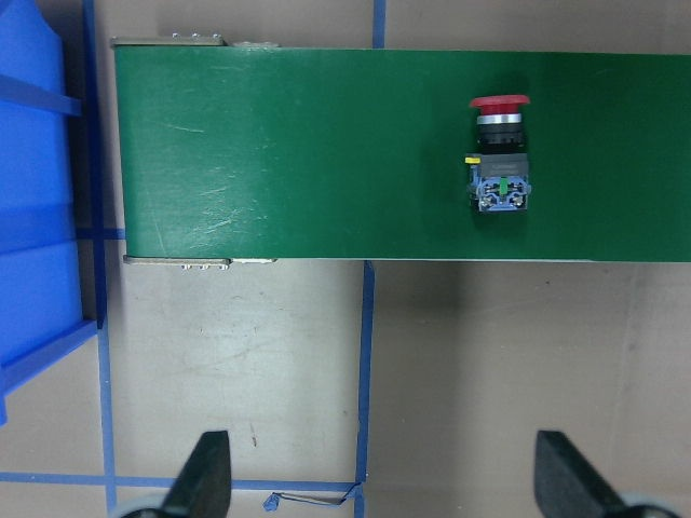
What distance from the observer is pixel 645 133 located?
36.5 cm

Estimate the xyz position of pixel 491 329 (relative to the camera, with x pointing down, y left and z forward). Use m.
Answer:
(0.063, -0.131, 0.459)

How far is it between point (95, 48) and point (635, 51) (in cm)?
45.1

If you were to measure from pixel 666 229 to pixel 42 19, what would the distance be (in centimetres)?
49.6

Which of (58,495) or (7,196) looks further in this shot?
(58,495)

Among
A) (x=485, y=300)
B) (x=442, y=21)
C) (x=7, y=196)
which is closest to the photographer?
(x=7, y=196)

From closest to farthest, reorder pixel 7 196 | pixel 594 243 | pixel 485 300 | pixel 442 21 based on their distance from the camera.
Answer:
pixel 7 196, pixel 594 243, pixel 442 21, pixel 485 300

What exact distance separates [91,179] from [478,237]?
329mm

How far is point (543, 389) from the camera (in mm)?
468

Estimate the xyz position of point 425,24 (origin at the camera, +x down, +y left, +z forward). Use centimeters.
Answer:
(-19.6, -6.4, 41.5)

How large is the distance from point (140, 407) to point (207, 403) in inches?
2.47

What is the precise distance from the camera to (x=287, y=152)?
0.364 meters

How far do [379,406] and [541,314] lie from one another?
17.1cm

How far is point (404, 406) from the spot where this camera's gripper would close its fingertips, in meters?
0.322

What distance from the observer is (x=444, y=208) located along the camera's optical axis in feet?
1.218

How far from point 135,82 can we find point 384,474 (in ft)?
1.314

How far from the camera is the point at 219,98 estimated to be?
1.173 feet

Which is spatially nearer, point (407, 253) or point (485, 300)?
point (407, 253)

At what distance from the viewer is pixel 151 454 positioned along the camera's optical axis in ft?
1.560

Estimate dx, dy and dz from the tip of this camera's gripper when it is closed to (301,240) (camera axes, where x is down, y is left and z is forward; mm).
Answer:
(-73, 47, 213)

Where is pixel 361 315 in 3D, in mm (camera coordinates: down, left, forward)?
(50, -12, 455)

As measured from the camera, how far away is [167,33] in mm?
415

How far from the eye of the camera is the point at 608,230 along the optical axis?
0.375 m

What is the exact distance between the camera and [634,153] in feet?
1.205

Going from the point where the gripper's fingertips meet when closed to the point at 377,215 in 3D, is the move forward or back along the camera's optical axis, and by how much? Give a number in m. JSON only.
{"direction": "forward", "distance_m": 0.211}

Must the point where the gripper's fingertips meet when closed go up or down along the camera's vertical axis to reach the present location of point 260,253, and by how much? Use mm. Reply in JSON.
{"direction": "up", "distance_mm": 63}

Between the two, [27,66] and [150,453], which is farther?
[150,453]
